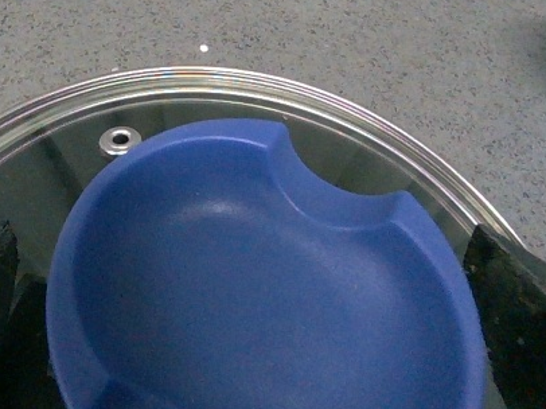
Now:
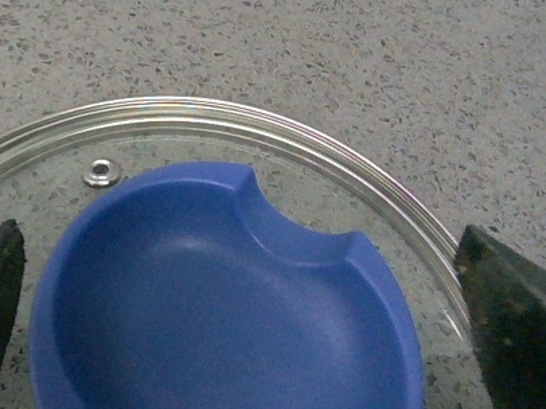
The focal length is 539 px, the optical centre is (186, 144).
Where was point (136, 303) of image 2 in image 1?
moved
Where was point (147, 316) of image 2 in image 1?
moved
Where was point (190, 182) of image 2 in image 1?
moved
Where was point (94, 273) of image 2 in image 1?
on the gripper
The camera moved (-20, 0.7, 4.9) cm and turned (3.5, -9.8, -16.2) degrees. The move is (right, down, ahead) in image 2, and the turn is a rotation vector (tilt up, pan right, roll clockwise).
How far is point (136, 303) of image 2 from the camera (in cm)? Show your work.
Same point in image 1: it moved, so can't triangulate
Estimated depth ≈ 8.3 cm
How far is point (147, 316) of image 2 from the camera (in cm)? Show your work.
Same point in image 1: it moved, so can't triangulate
Estimated depth ≈ 8.3 cm
